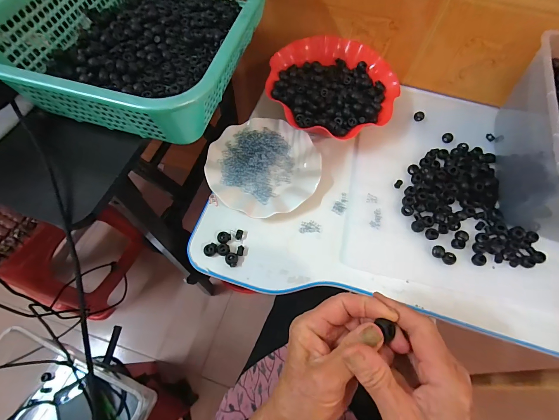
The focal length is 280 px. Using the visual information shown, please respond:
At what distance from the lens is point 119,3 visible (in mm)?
482

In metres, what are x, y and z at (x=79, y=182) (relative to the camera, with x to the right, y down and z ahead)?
(-0.247, -0.033, 0.350)

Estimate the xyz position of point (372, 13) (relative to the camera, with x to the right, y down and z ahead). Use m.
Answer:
(0.166, -0.351, 0.506)

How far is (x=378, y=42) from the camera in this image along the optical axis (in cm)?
53.5

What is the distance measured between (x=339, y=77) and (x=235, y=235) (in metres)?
0.34

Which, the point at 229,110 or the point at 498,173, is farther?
the point at 229,110

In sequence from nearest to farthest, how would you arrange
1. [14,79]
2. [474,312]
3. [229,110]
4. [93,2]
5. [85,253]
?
[14,79], [474,312], [93,2], [229,110], [85,253]

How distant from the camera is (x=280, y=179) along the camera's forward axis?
47.0cm

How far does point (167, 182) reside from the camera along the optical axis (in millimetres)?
576

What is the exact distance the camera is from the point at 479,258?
16.12 inches

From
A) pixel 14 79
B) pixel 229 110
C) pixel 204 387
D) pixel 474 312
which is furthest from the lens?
pixel 204 387

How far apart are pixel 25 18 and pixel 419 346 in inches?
22.48

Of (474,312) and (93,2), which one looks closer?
(474,312)

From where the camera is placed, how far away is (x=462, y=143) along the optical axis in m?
0.50

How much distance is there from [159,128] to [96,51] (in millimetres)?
192

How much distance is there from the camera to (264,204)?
436 mm

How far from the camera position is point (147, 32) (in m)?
0.43

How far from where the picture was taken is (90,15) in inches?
17.30

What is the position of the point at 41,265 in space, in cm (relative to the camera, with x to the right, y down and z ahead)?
(-56.9, 13.3, 67.8)

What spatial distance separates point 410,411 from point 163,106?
329 mm

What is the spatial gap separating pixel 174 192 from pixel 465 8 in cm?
64.3

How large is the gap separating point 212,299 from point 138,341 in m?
0.29

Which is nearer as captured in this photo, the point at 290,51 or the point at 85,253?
the point at 290,51
